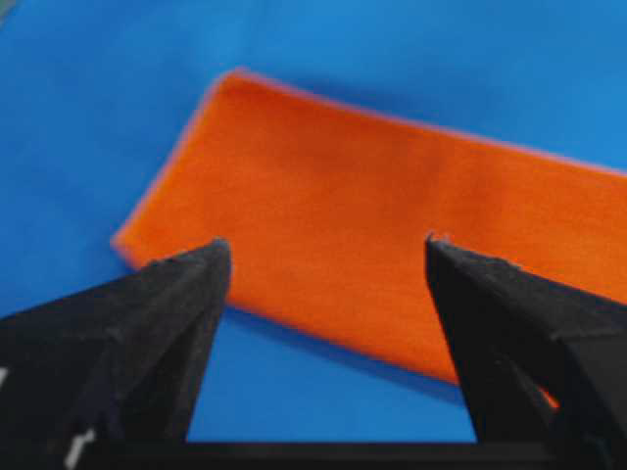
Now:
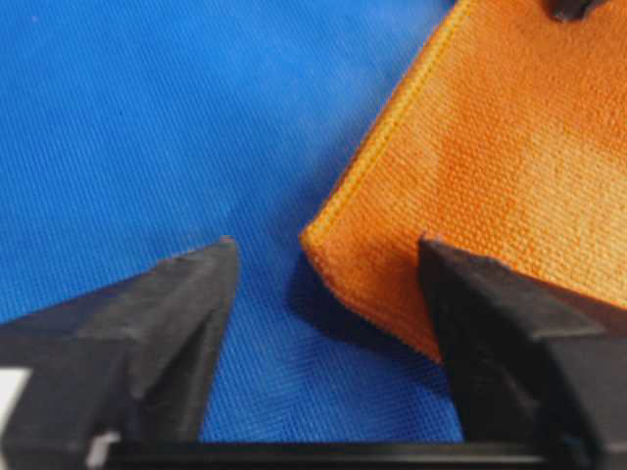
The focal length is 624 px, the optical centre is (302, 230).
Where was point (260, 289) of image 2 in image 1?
[105, 265]
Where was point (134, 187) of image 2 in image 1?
[35, 229]
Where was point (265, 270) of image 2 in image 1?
[107, 256]
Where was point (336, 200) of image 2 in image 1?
[136, 213]
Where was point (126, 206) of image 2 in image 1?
[31, 238]
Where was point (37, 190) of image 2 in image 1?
out of view
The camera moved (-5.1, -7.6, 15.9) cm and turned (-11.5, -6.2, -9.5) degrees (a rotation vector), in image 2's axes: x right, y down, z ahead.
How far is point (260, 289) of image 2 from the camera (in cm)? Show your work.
Match in image 1: (105, 265)
Lens distortion: small
Corrected for the turn = (105, 265) rotated by (11.5, 6.2, 9.5) degrees = (182, 113)
Shift in y = 113 - 289 = -176 px
Pixels from centre = 113 - 230 = -117 px
Depth = (focal length * move down - pixels from centre * move ahead) / shift = (624 * (-7.6) - (-117) * 15.9) / (-176) = (-4742.4 - (-1860.3)) / (-176) = -2882.1 / (-176) = 16.4 cm
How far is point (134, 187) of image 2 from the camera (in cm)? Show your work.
Match in image 1: (35, 229)
Lens distortion: small
Corrected for the turn = (35, 229) rotated by (11.5, 6.2, 9.5) degrees = (120, 66)
Shift in y = 66 - 187 = -121 px
Pixels from centre = 66 - 230 = -164 px
Depth = (focal length * move down - pixels from centre * move ahead) / shift = (624 * (-7.6) - (-164) * 15.9) / (-121) = (-4742.4 - (-2607.6)) / (-121) = -2134.8 / (-121) = 17.6 cm
